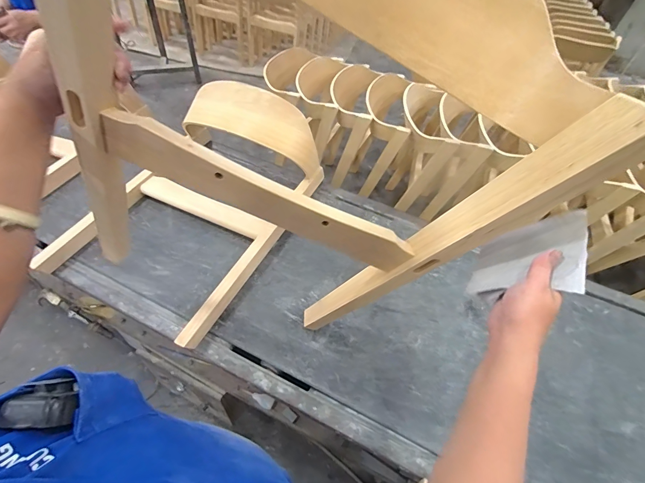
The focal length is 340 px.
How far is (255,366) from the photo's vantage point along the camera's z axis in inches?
31.20

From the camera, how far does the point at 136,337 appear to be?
102.2 centimetres

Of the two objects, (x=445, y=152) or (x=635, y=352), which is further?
(x=445, y=152)

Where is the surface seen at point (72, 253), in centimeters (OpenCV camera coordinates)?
(-71.6, 3.4, 96.4)

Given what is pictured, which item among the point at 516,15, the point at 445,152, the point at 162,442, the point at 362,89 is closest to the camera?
the point at 162,442

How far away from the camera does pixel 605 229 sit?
1.512m

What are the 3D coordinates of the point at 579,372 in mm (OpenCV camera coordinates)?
(637, 324, 833)

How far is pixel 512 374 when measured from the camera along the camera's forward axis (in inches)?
13.39

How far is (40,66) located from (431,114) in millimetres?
1921

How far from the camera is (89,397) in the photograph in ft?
0.859

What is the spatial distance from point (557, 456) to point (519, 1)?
2.790ft

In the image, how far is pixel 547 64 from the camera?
1.306 feet

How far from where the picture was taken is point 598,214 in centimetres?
141.9

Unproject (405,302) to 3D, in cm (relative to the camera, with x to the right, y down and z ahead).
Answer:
(22.8, 16.9, 93.0)

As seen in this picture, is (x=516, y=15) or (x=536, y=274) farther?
(x=516, y=15)

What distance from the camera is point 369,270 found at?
2.054 ft

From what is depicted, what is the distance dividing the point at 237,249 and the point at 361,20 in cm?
72.3

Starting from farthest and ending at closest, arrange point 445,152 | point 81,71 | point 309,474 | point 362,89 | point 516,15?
point 362,89
point 445,152
point 309,474
point 516,15
point 81,71

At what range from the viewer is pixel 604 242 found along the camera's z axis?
1.518 metres

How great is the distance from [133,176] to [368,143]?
151.4cm

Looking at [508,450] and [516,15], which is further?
[516,15]

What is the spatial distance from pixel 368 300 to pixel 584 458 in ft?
1.905

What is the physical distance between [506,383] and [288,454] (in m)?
1.256
